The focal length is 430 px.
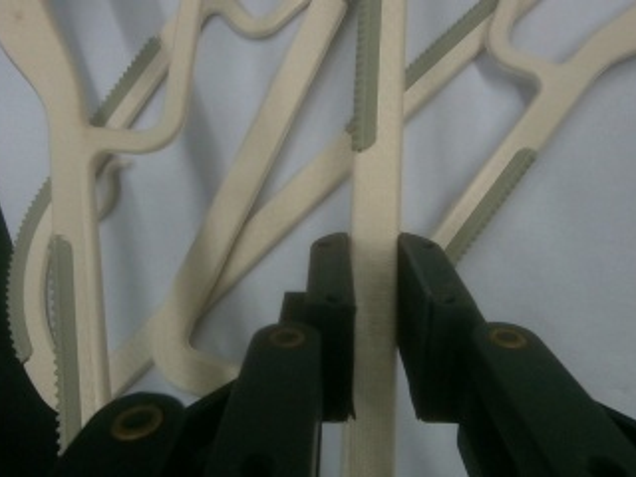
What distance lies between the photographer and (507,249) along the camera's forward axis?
0.135 metres

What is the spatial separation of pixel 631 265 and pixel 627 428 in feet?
0.306

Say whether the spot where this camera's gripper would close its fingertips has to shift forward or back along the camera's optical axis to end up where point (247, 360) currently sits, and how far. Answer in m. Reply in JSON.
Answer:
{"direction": "back", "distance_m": 0.048}

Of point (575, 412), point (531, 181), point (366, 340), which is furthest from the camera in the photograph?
point (531, 181)

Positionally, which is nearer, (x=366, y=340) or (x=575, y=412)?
(x=575, y=412)

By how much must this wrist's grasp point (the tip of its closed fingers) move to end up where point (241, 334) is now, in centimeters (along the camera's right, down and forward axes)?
(-3.7, 2.5, 3.1)

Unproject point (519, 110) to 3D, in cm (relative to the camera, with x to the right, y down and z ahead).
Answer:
(6.6, -4.2, 13.8)

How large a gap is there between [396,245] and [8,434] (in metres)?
0.147

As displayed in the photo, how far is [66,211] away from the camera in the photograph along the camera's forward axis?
0.389 feet

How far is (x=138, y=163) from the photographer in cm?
15.3

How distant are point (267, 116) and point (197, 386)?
0.091m

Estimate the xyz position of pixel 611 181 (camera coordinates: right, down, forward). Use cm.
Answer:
(9.3, -1.8, 13.3)

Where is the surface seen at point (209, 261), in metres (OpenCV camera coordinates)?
(-0.036, 0.008, 0.145)

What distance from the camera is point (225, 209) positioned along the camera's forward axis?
146mm

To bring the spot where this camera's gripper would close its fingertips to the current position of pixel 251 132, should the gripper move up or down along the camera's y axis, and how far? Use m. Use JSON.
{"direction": "up", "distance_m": 0.043}

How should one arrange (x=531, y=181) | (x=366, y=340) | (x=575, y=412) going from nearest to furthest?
(x=575, y=412)
(x=366, y=340)
(x=531, y=181)

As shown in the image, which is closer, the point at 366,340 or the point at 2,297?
the point at 366,340

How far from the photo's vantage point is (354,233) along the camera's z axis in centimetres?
10.3

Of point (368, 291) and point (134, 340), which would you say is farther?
point (134, 340)

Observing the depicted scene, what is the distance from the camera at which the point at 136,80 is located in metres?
0.155

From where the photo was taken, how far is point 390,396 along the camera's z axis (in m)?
0.096

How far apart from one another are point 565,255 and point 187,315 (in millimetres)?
123

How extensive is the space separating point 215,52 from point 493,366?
0.140 metres

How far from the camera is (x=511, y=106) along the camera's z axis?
0.139 metres

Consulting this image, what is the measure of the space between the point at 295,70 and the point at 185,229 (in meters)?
0.066

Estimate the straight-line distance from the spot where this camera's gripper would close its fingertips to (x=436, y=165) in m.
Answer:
0.049

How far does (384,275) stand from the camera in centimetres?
9.9
